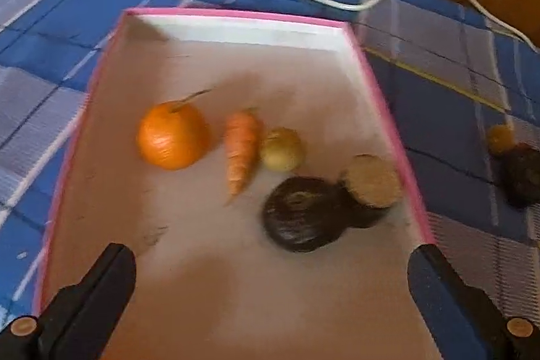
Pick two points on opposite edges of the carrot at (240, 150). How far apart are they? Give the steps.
True size: about 5.2 cm
Edge pixels: (235, 195), (245, 109)
Apparent size = sqrt((245 - 235)^2 + (195 - 109)^2) = 87 px
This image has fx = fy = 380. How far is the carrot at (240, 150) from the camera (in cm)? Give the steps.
Distance from the camera = focal length * true size / apparent size = 380 * 5.2 / 87 = 22.7 cm
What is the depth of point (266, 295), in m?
0.18
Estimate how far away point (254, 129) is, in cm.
22.4
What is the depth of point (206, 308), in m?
0.17
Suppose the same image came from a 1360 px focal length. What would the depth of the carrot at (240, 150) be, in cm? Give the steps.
Distance from the camera = focal length * true size / apparent size = 1360 * 5.2 / 87 = 81.3 cm
